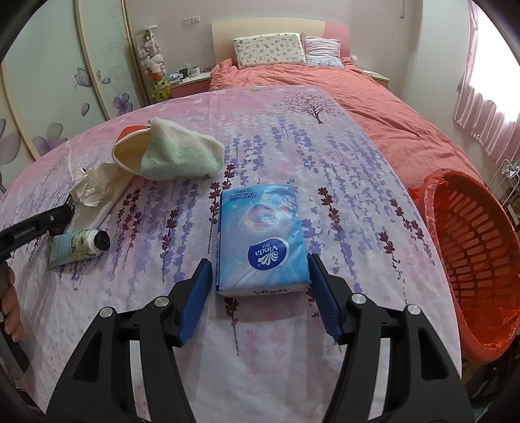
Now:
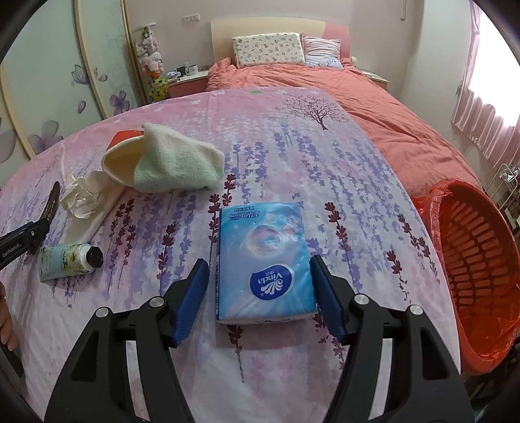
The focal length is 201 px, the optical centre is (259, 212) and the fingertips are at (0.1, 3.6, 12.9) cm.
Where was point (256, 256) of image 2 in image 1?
[253, 231]
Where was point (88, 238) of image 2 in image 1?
[96, 225]
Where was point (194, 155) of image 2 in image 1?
[196, 145]
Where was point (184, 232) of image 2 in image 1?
[187, 216]
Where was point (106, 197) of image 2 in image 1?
[114, 188]
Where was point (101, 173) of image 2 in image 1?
[109, 165]
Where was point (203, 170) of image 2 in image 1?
[204, 159]
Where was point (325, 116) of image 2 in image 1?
[321, 111]
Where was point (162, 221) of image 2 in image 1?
[166, 207]
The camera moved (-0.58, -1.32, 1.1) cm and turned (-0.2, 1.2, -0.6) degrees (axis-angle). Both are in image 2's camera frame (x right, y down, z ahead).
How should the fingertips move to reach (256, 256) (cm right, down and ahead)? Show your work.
Same point in image 1: (253, 231)
Lens distortion: small
Corrected for the turn = (253, 231) rotated by (0.2, -1.2, 0.6) degrees = (249, 230)
Disparity in y = 230 - 256 = -26 px
Pixels from centre = 230 - 212 = 18 px
Depth = (focal length * move down - pixels from centre * move ahead) / disparity = (201 * (-1.32) - 18 * 1.1) / (-26) = (-265.32 - 19.8) / (-26) = -285.12 / (-26) = 11.0 cm
Right of the camera = (x - centre x) * depth / focal length = (256 - 259) * 11.0 / 201 = -0.2 cm
Down from the camera = (y - centre y) * depth / focal length = (256 - 212) * 11.0 / 201 = 2.4 cm
From the fingertips = (right, down, depth) - fingertips = (-0.2, 2.4, 11.0) - (0.1, 3.6, 12.9) = (-0.3, -1.2, -1.9) cm
Would closing now pinch that exact spot? maybe
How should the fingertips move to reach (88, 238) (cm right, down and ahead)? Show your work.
Same point in image 1: (96, 225)
Lens distortion: too large to triangulate
Depth by eye ≈ 13.4 cm
Right of the camera ≈ -15.7 cm
Down from the camera ≈ 2.4 cm
From the fingertips = (right, down, depth) - fingertips = (-15.7, 2.4, 13.4) - (0.1, 3.6, 12.9) = (-15.8, -1.2, 0.5) cm
Would closing now pinch that exact spot? no
